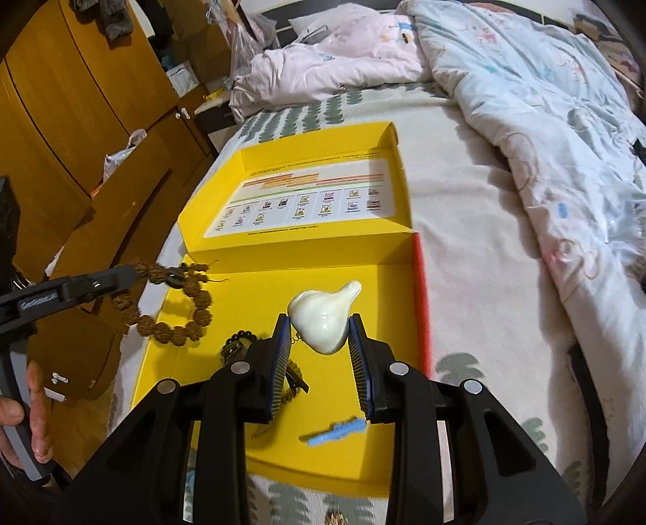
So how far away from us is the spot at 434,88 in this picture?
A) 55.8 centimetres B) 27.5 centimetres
A
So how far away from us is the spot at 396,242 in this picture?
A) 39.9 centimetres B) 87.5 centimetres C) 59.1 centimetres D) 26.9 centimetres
D
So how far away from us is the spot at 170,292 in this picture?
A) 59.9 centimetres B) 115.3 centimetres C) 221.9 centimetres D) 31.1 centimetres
D
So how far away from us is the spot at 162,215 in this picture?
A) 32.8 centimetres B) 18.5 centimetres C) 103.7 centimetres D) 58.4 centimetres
C
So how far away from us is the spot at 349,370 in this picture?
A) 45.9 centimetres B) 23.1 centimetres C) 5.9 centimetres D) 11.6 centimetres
B
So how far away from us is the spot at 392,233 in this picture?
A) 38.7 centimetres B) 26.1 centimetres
B
